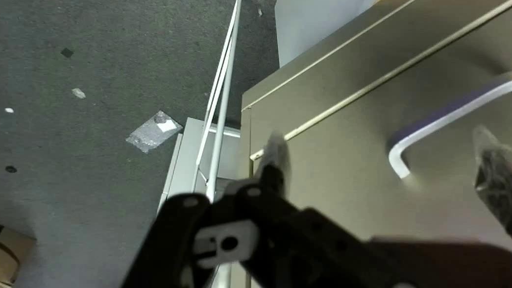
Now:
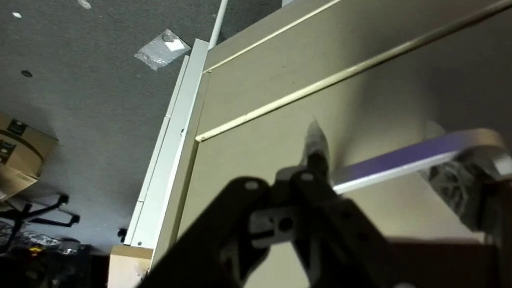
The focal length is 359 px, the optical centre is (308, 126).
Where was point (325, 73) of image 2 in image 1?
[363, 82]
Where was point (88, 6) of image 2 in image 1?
[83, 96]
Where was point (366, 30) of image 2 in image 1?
[390, 47]
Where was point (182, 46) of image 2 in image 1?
[174, 126]
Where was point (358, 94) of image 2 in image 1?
[396, 90]
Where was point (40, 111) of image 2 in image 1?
[21, 209]
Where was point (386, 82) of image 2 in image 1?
[418, 76]
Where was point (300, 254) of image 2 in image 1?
on the gripper
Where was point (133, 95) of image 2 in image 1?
[122, 181]
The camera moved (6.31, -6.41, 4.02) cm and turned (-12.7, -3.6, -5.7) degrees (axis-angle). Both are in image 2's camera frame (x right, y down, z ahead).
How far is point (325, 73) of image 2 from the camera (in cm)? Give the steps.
Match in image 1: (363, 82)
Lens distortion: small
With the camera's turn undone = (363, 82) rotated by (12.7, 3.6, 5.7) degrees = (398, 4)
Parallax in x = 398 - 325 = 73 px
Pixels from centre = 398 - 308 = 90 px
Depth = (focal length · move right - pixels from centre · move ahead) / parallax = (359 · 6.31 - 90 · 4.02) / 73 = (2265.29 - 361.8) / 73 = 1903.49 / 73 = 26.1 cm
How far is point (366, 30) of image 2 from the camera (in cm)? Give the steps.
Match in image 1: (390, 47)
Lens distortion: small
With the camera's turn undone = (390, 47) rotated by (12.7, 3.6, 5.7) degrees = (434, -34)
Parallax in x = 434 - 366 = 68 px
Pixels from centre = 434 - 308 = 126 px
Depth = (focal length · move right - pixels from centre · move ahead) / parallax = (359 · 6.31 - 126 · 4.02) / 68 = (2265.29 - 506.52) / 68 = 1758.77 / 68 = 25.9 cm
